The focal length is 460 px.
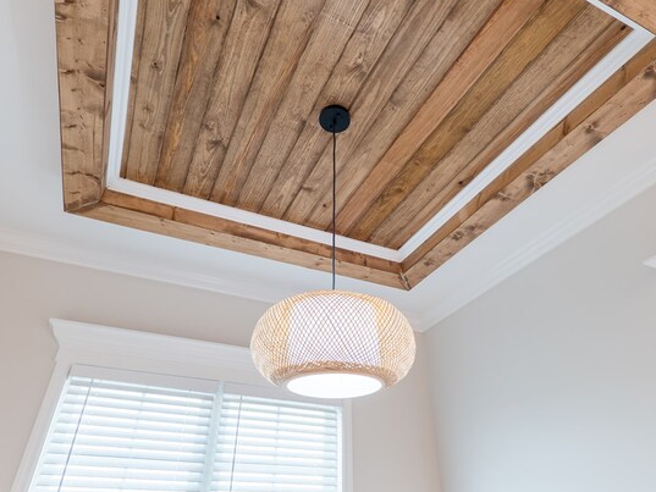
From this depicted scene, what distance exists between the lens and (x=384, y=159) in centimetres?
210

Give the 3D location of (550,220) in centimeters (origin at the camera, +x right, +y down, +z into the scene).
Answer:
(112, -13, 227)

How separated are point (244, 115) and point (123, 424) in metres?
1.57

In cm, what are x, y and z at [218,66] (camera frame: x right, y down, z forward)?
(-40, -66, 170)

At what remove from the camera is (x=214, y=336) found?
2658mm

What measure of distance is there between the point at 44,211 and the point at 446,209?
6.57 ft

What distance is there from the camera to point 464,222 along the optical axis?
229 centimetres

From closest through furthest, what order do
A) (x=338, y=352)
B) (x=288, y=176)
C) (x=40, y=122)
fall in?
(x=338, y=352) → (x=40, y=122) → (x=288, y=176)

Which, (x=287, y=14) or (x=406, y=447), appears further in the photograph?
(x=406, y=447)

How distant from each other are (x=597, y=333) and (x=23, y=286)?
2.78m

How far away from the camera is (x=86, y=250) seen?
2537 millimetres

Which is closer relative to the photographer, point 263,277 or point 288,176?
point 288,176

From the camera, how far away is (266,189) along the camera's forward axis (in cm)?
227

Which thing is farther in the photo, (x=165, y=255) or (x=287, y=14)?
(x=165, y=255)

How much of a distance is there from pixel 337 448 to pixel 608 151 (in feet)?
6.73

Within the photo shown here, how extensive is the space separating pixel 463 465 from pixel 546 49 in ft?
7.26

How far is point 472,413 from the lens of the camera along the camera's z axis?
2.64m

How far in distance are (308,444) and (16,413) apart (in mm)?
1411

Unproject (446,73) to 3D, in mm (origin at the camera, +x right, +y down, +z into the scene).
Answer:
(450, -653, 1724)

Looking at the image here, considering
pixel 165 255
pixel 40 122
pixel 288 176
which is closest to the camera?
pixel 40 122

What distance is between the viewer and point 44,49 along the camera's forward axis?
1.58 meters

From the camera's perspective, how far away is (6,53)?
1.58 metres

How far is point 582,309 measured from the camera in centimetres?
211
